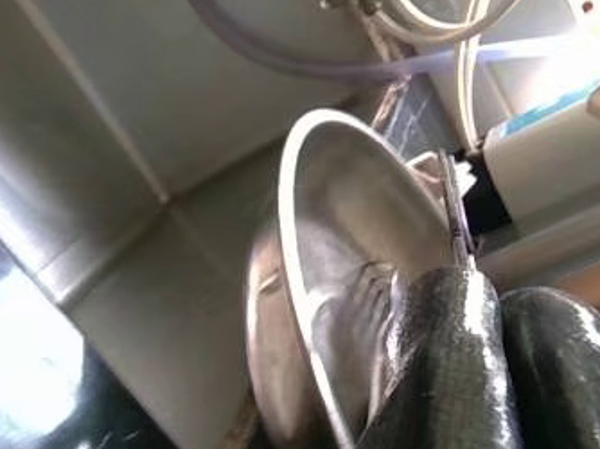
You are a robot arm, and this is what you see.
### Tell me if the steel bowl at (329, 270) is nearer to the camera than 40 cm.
Yep

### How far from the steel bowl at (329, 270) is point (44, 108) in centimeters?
Roughly 34.9 cm in a straight line.

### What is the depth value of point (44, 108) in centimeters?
It's 52.8 cm away.

